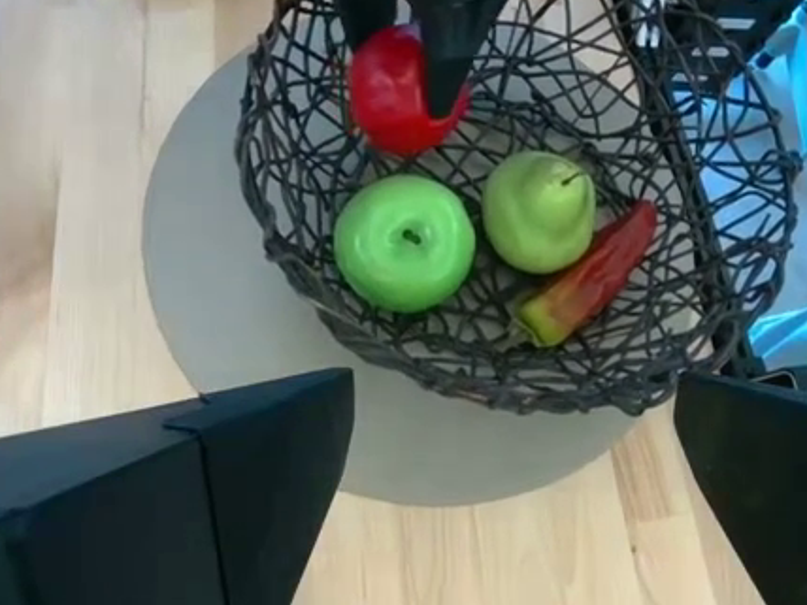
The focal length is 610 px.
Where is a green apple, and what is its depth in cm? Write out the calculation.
Pixel: (402, 232)
Edge pixels: (342, 274), (465, 213)
Span in pixels = sqrt((465 - 342)**2 + (274 - 213)**2) = 137 px
Real span ~ 7.7 cm
Distance from the camera = focal length * real span / span in pixels = 610 * 7.7 / 137 = 34.3 cm
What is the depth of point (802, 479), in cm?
7.9
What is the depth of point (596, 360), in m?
0.359
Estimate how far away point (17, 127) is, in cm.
39.4
